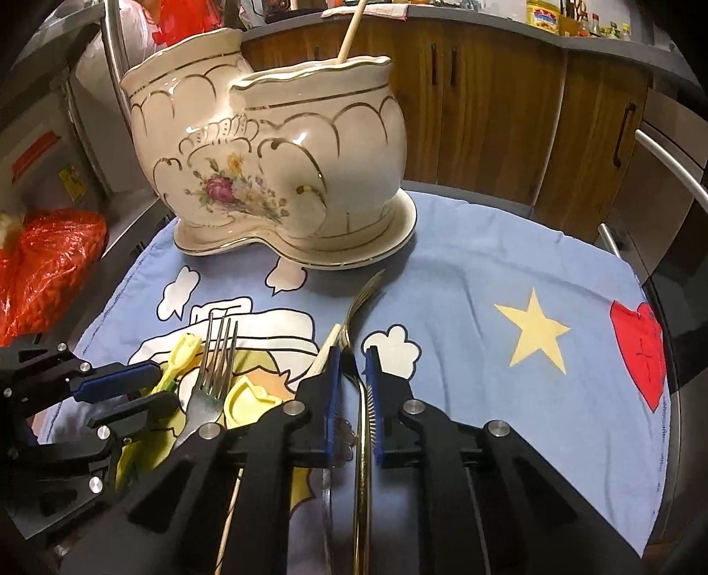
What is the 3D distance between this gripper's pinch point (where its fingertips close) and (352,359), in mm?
3

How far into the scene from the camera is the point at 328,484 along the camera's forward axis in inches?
3.68

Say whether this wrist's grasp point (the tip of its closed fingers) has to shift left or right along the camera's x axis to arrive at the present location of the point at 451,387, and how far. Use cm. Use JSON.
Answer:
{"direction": "right", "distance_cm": 4.6}

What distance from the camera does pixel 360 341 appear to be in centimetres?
13.8

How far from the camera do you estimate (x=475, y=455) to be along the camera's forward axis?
62mm

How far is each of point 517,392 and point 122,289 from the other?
0.288m

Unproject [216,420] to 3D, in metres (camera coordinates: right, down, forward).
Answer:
(-0.068, 0.065, 0.114)

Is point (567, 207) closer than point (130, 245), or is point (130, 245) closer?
point (130, 245)

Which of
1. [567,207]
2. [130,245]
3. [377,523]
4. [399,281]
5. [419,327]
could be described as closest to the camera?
[377,523]

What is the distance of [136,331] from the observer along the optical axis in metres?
0.150

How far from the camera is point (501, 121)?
2.211 ft

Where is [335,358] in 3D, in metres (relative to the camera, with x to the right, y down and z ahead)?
(-0.006, 0.028, 0.111)

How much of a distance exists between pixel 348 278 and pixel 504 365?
0.332 feet

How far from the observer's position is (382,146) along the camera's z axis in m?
0.107

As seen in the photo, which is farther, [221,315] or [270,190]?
[221,315]

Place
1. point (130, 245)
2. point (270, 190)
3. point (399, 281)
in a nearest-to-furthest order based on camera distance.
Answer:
point (270, 190) < point (399, 281) < point (130, 245)

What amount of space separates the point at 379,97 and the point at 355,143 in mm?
26

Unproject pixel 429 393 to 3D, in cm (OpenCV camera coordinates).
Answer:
(3.6, 4.8, 11.6)

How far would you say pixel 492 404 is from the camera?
0.107 meters

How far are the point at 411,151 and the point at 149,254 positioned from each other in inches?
37.27

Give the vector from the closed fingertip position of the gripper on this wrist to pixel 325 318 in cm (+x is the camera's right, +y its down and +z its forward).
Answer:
(-1.5, -2.1, 1.9)

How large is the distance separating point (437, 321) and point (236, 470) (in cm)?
11.7

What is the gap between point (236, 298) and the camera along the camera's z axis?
162 mm

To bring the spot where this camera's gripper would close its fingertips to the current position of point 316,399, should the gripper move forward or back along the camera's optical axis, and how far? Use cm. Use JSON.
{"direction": "back", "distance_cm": 4.4}

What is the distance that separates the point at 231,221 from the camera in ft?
0.514

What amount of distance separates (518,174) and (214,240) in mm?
1023

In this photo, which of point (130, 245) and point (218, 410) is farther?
point (130, 245)
